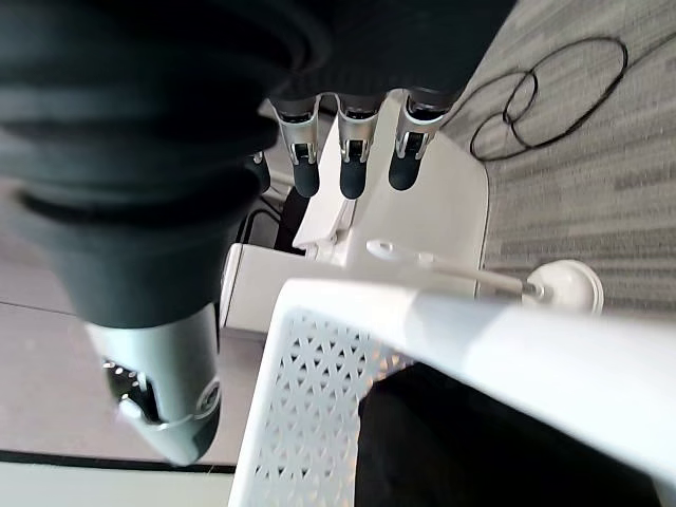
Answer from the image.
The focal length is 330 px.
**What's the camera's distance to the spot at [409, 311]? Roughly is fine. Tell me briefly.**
Roughly 0.14 metres from the viewpoint.

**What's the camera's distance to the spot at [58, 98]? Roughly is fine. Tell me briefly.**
Roughly 0.04 metres from the viewpoint.

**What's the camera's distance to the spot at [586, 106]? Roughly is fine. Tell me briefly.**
Roughly 0.64 metres from the viewpoint.

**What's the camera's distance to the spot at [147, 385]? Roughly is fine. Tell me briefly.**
Roughly 0.07 metres from the viewpoint.

